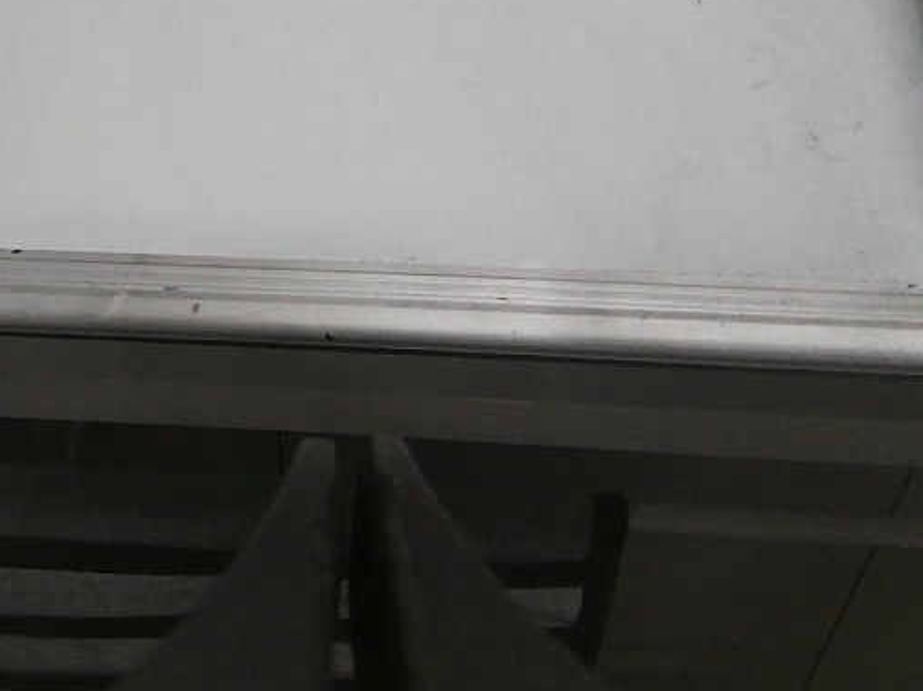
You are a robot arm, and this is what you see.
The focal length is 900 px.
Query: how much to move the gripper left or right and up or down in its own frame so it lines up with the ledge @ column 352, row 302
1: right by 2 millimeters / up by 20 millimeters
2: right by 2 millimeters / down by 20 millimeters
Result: 2
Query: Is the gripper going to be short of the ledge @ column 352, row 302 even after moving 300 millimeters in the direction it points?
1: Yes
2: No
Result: 2
